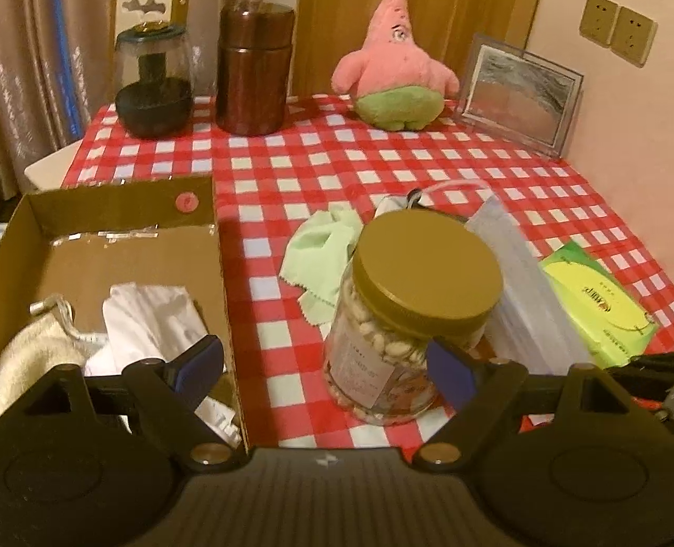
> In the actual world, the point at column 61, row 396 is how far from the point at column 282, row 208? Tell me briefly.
Estimated: 399 mm.
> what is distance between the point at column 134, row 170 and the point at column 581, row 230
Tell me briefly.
Somewhere around 649 mm.
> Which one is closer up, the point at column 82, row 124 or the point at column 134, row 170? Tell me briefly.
Looks like the point at column 134, row 170.
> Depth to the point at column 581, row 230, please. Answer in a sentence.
The depth is 505 mm.
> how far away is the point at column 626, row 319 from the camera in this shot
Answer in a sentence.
Its depth is about 275 mm.
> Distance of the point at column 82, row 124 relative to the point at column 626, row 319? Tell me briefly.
~1840 mm
